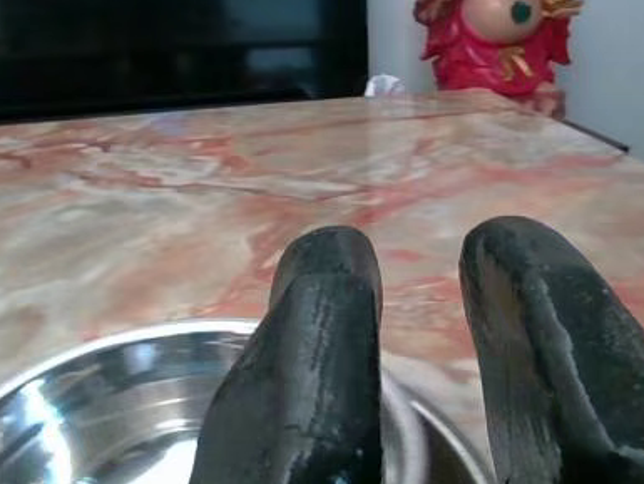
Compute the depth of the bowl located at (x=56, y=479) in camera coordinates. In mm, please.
Approx. 229 mm
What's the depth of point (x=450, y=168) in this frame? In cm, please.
Approx. 62.4 cm
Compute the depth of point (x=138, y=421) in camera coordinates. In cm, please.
Approx. 25.1 cm
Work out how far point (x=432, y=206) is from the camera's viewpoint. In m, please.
Approx. 0.531 m
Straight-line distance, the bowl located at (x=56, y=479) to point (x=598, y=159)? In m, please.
Approx. 0.557 m
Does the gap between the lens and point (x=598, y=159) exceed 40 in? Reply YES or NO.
NO
